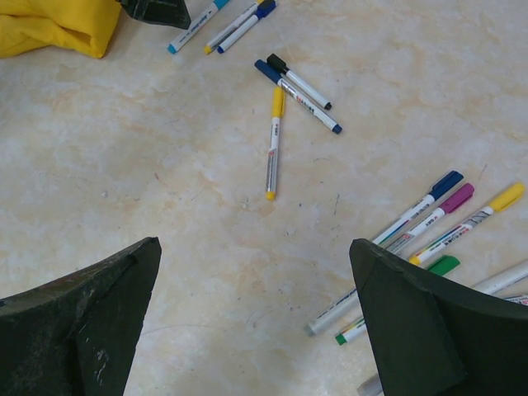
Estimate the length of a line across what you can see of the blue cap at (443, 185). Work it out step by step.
Physical size ≈ 3.8 cm
Endpoints: (431, 196), (459, 173)
Size in the image = √((459 − 431)² + (196 − 173)²) = 36 px
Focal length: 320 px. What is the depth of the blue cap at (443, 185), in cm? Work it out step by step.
Depth = focal length × physical size / size in the image = 320 × 3.8 / 36 = 33.8 cm
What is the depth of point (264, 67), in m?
0.40
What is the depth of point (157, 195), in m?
0.38
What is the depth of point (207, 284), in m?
0.34
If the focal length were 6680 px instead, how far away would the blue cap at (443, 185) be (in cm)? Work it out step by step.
Depth = focal length × physical size / size in the image = 6680 × 3.8 / 36 = 705.1 cm
